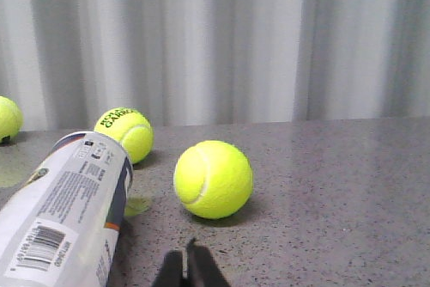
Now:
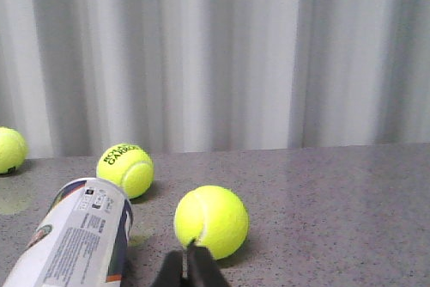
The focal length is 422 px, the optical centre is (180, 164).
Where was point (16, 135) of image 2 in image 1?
[11, 103]
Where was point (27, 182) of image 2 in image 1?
[22, 151]
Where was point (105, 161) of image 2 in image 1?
[102, 124]
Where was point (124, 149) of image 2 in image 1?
[122, 113]
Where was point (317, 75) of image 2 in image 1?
[323, 43]
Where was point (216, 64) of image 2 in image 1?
[219, 31]
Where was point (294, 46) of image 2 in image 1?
[300, 12]
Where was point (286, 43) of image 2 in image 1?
[291, 8]
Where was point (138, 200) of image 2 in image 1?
[137, 167]
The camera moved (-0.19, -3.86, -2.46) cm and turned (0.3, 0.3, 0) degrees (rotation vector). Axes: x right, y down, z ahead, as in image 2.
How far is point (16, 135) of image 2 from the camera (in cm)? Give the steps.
Same point in image 1: (11, 103)
Lens distortion: small
Without the rotation = (11, 103) rotated by (-0.3, -0.3, 0) degrees = (9, 105)
Disparity in y = 105 - 135 = -30 px
Pixels from centre = 105 - 164 = -59 px
Depth = (focal length * move down - pixels from centre * move ahead) / disparity = (422 * (-3.86) - (-59) * (-2.46)) / (-30) = (-1628.92 - 145.14) / (-30) = -1774.06 / (-30) = 59.1 cm
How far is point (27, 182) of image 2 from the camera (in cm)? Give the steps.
Same point in image 1: (22, 151)
Lens distortion: small
Without the rotation = (22, 151) rotated by (-0.3, -0.3, 0) degrees = (19, 153)
Disparity in y = 153 - 182 = -29 px
Pixels from centre = 153 - 164 = -11 px
Depth = (focal length * move down - pixels from centre * move ahead) / disparity = (422 * (-3.86) - (-11) * (-2.46)) / (-29) = (-1628.92 - 27.06) / (-29) = -1655.98 / (-29) = 57.1 cm
